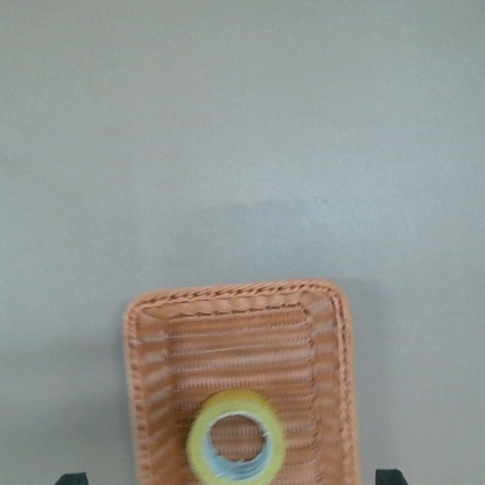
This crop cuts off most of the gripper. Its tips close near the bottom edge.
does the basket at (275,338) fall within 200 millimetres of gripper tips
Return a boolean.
false
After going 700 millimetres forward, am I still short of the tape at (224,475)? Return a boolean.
false
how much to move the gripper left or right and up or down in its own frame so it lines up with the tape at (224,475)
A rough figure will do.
It's 3 centimetres to the left and 19 centimetres down in the gripper's frame.
